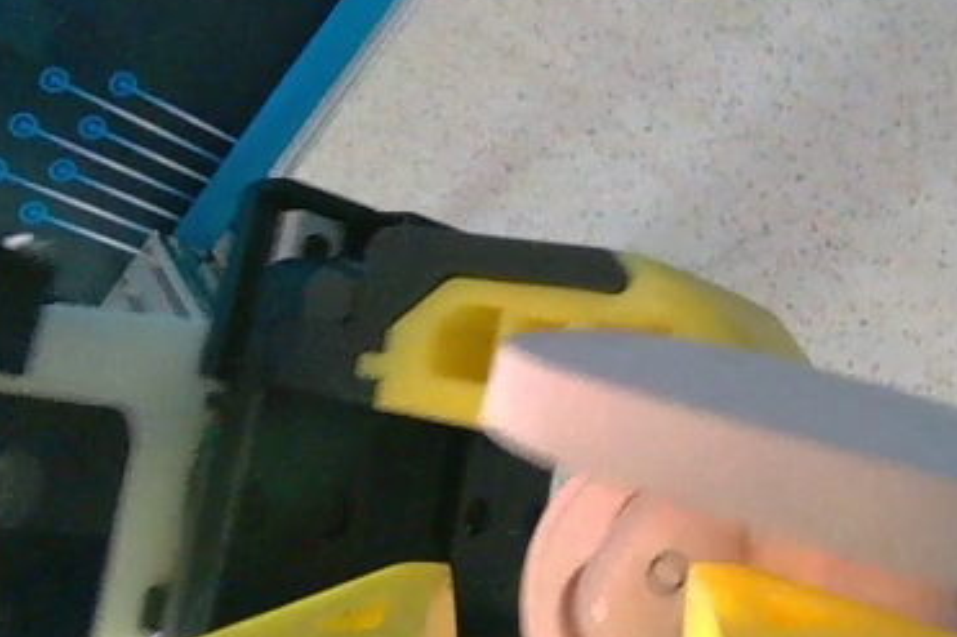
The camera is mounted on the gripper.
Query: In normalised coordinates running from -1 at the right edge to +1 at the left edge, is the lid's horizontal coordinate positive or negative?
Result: negative
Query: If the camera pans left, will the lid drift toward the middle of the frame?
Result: no
